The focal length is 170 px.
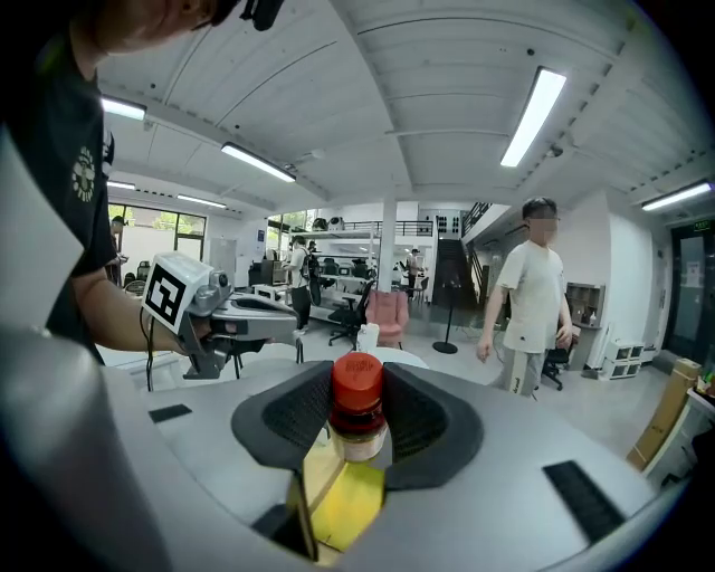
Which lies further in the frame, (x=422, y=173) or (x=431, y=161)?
(x=422, y=173)

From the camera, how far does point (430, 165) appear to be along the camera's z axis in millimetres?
2215

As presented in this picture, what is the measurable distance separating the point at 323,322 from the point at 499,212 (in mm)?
4545

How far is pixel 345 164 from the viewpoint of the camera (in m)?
2.470

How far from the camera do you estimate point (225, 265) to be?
4782 millimetres

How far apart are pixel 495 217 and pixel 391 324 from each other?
3578mm

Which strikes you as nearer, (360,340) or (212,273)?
(212,273)

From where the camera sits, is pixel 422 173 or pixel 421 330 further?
pixel 421 330

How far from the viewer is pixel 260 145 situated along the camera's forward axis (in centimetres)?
186.3

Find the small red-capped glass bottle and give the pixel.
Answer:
(358, 410)

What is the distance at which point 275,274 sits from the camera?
298.4 cm

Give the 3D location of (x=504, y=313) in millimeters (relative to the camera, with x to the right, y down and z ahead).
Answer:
(3646, 815, 3451)

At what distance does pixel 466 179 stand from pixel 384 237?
1.808 meters

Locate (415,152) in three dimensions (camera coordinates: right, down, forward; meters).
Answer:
(0.779, -1.780, 1.961)

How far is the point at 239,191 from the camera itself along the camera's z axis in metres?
3.402

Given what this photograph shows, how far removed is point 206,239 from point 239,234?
120.7 cm

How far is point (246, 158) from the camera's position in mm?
1659

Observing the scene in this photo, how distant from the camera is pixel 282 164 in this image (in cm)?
240.1
